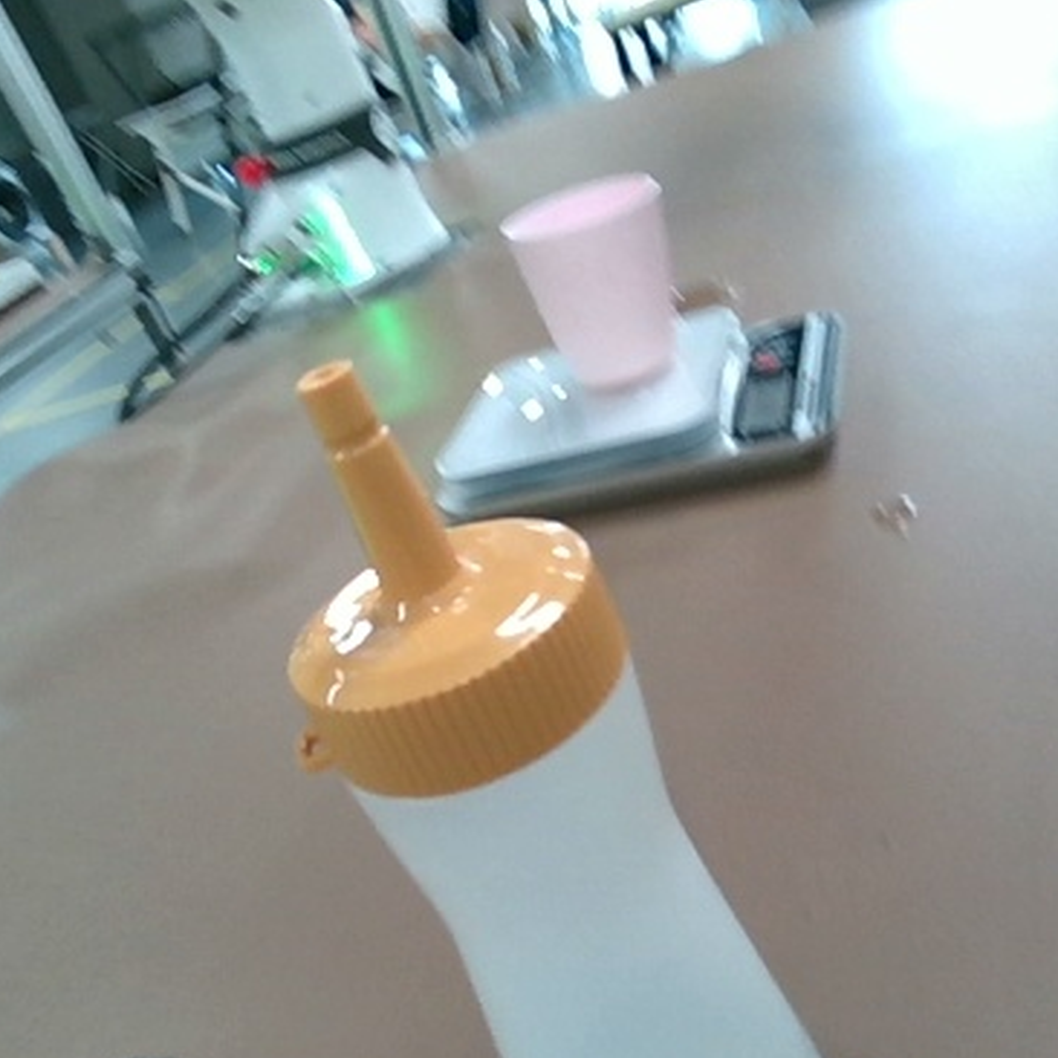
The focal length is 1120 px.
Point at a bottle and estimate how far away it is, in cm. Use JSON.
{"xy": [463, 677], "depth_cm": 15.7}
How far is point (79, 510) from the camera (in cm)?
82.7
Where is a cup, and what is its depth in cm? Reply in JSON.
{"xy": [588, 244], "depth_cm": 51.1}
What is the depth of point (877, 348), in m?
0.595
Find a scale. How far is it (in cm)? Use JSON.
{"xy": [747, 397], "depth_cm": 54.5}
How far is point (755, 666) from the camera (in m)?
0.407
